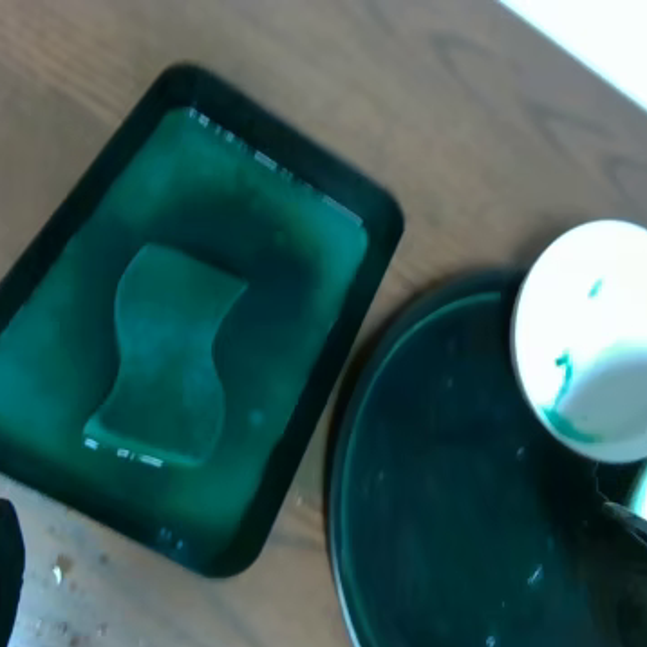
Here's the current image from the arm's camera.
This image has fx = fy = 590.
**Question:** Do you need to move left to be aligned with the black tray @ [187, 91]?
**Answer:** Yes.

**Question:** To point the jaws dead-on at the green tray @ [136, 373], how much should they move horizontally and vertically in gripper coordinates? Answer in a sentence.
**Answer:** To line the gripper up with the green tray @ [136, 373] in its own frame, it should move 9.7 cm to the left and 10.4 cm down.

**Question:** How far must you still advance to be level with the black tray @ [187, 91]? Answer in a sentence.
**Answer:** For the fingertips to be even with the black tray @ [187, 91], the arm must advance 34.4 cm.

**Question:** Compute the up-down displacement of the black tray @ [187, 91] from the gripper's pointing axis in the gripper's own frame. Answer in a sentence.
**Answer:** On the wrist cam picture, the black tray @ [187, 91] is away from where the fingers aim, vertically, by 4.1 cm up.

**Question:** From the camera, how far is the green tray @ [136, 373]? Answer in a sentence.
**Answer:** In this image, the depth of the green tray @ [136, 373] is roughly 34.4 cm.

